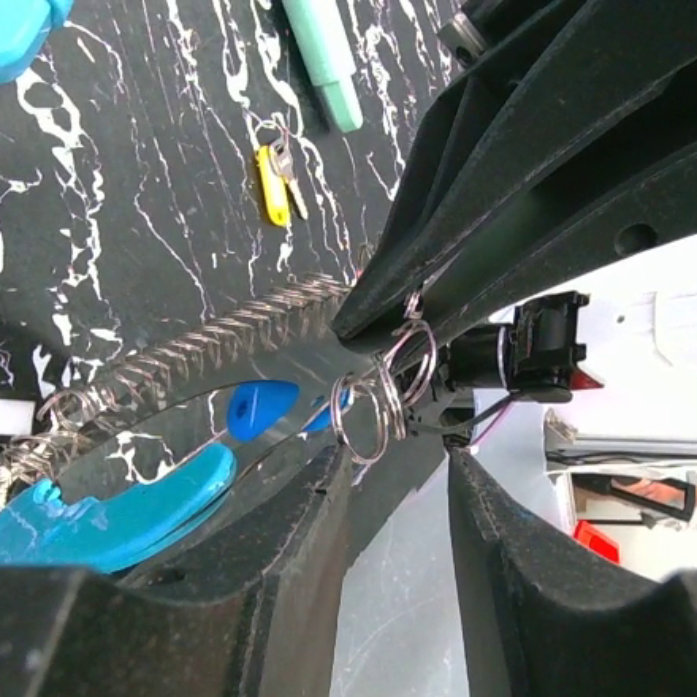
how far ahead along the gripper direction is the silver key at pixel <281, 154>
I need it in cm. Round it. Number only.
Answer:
29
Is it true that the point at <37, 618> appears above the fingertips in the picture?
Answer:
no
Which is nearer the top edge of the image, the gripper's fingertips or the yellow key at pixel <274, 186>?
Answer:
the yellow key at pixel <274, 186>
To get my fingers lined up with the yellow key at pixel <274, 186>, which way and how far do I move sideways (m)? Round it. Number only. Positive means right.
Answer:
-0.08
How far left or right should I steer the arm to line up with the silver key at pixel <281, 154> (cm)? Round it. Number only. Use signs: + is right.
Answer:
-8
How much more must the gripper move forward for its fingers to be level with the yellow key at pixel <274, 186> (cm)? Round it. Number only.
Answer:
26
